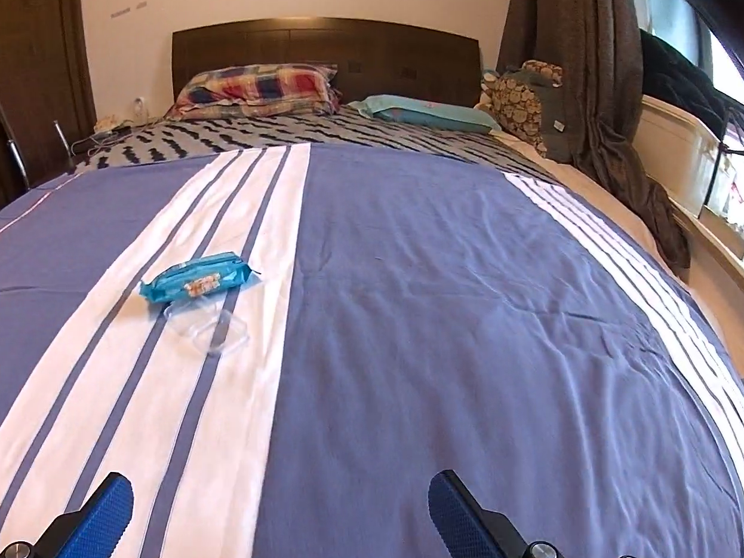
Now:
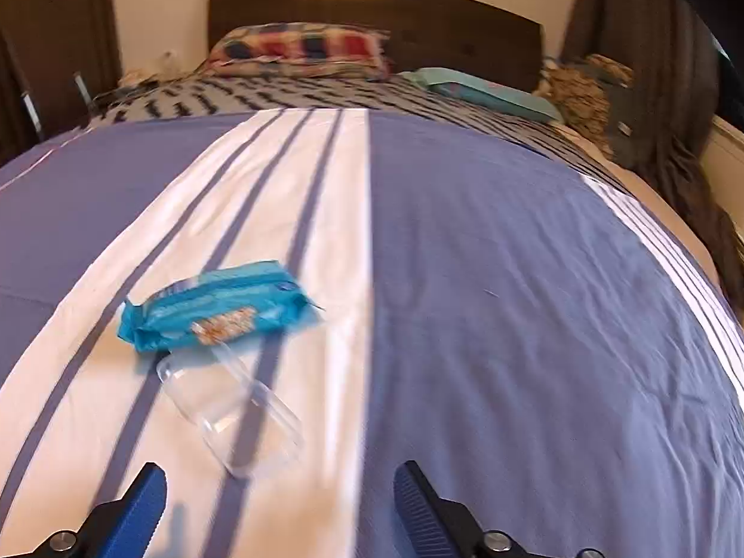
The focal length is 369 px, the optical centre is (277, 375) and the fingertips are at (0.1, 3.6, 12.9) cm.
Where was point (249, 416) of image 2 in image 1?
[218, 328]
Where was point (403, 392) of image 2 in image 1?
[310, 309]
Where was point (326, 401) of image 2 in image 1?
[263, 316]
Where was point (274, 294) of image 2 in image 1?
[231, 265]
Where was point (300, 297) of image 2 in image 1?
[246, 266]
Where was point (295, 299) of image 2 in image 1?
[244, 267]
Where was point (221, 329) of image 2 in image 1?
[200, 286]
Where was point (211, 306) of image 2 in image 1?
[195, 274]
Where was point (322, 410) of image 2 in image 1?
[261, 320]
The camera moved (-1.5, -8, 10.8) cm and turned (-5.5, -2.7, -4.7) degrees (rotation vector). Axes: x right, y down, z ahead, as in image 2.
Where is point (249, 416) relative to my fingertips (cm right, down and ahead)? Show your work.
In image 1: (218, 328)
Lens distortion: small
Corrected for the turn = (218, 328) rotated by (5.5, 2.7, 4.7) degrees = (240, 288)
Parallax in y = 288 - 416 = -128 px
Pixels from centre = 288 - 375 = -87 px
Depth = (focal length * move down - pixels from centre * move ahead) / parallax = (369 * (-8) - (-87) * 10.8) / (-128) = (-2952 - (-939.6)) / (-128) = -2012.4 / (-128) = 15.7 cm
Right of the camera = (x - centre x) * depth / focal length = (249 - 277) * 15.7 / 369 = -1.2 cm
Down from the camera = (y - centre y) * depth / focal length = (416 - 375) * 15.7 / 369 = 1.7 cm
Offset = (right, down, depth) - fingertips = (-1.2, 1.7, 15.7) - (0.1, 3.6, 12.9) = (-1.3, -1.9, 2.8) cm
Between the fingers? no
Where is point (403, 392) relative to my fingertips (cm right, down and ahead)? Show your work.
In image 1: (310, 309)
Lens distortion: small
Corrected for the turn = (310, 309) rotated by (5.5, 2.7, 4.7) degrees = (335, 275)
Parallax in y = 275 - 392 = -117 px
Pixels from centre = 275 - 375 = -100 px
Depth = (focal length * move down - pixels from centre * move ahead) / parallax = (369 * (-8) - (-100) * 10.8) / (-117) = (-2952 - (-1080)) / (-117) = -1872 / (-117) = 16.0 cm
Right of the camera: about 5.7 cm
Down from the camera: about 0.8 cm
Offset = (right, down, depth) - fingertips = (5.7, 0.8, 16.0) - (0.1, 3.6, 12.9) = (5.6, -2.8, 3.1) cm
Between the fingers? no
